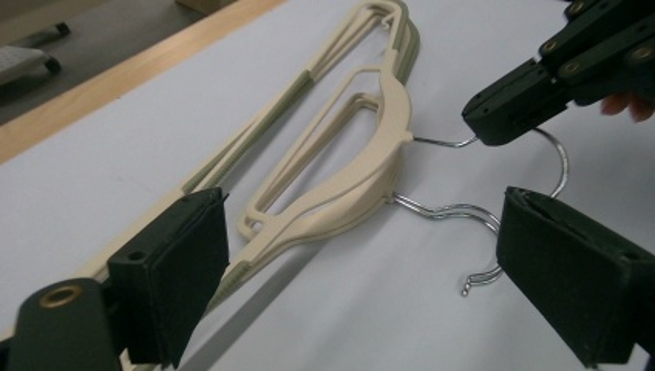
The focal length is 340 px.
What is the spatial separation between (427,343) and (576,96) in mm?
136

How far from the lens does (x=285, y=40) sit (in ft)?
1.173

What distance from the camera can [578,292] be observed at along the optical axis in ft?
0.224

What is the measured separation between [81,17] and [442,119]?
2.188 m

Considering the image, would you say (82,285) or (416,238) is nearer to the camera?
(82,285)

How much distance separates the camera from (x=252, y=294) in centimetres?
19.7

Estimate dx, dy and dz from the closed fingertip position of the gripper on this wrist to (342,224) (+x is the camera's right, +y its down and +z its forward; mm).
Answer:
(-1, 18, 103)

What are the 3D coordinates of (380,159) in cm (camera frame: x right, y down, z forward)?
(2.9, -1.4, 18.8)

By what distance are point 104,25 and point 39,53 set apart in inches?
15.79

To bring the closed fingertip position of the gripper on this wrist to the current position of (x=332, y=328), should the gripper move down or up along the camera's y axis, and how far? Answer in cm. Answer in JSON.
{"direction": "down", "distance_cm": 7.0}

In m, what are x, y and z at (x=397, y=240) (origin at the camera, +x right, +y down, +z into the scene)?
(0.044, 0.035, 0.211)

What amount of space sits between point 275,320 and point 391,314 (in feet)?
0.211

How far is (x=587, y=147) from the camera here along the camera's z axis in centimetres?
24.3

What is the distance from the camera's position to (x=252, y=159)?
0.260 metres

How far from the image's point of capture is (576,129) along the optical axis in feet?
0.834

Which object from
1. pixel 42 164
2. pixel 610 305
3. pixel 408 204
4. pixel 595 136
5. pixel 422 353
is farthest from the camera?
pixel 42 164

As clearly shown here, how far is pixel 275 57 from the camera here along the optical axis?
33.9cm

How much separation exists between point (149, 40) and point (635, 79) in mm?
1833

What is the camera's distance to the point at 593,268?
6.4 cm

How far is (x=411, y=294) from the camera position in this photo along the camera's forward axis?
19.0 centimetres

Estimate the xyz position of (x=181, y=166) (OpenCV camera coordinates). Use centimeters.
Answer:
(-11.5, -1.5, 26.1)

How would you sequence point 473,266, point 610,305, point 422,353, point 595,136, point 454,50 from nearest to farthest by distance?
point 610,305 → point 422,353 → point 473,266 → point 595,136 → point 454,50

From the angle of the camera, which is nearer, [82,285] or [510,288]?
[82,285]

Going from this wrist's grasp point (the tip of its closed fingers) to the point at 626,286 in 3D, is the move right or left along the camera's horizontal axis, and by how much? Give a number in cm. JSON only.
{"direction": "right", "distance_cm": 4.3}

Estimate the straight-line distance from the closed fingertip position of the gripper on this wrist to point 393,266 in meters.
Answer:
0.101
